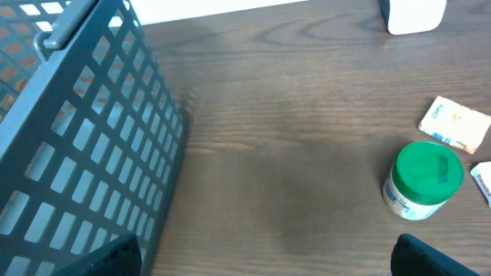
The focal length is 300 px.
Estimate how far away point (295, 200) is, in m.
0.401
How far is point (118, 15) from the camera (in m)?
0.271
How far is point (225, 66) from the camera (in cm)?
55.1
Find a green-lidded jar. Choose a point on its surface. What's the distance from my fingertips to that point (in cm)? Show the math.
Where the fingertips would meet: at (261, 250), depth ≈ 9.5 cm
Green-lidded jar: at (424, 180), depth ≈ 30.3 cm
Forward = object depth - fingertip depth = 30.3 - 9.5 = 20.8 cm
Right of the fingertips ≈ 16.6 cm
Down from the fingertips ≈ 0.3 cm
Straight-line distance = √(forward² + right² + down²) = √(20.8² + 16.6² + 0.3²) = 26.6 cm
